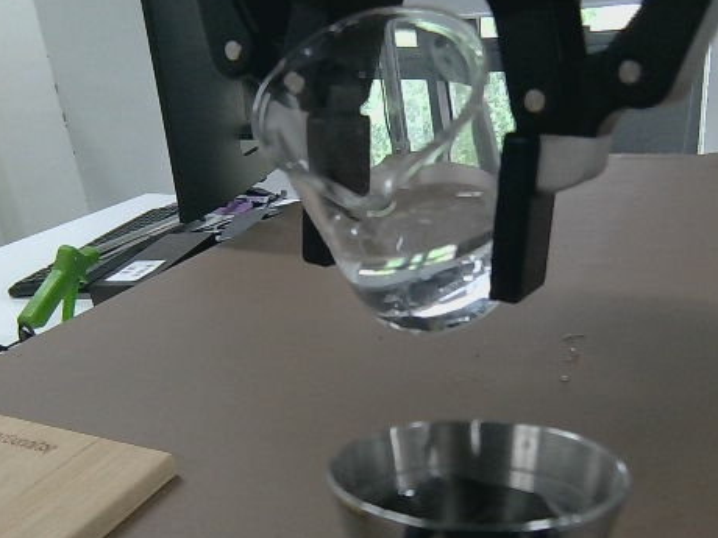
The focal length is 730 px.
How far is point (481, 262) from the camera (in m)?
0.16
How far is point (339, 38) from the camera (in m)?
0.15
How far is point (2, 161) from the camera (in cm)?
232.3
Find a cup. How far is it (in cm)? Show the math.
Location: (372, 114)
Edges: (358, 15), (404, 328)
Size in pixels = √((404 − 358)² + (328 − 15)²) = 316 px
True size ≈ 6.9 cm
Distance from the camera = focal length × true size / size in pixels = 730 × 6.9 / 316 = 15.9 cm
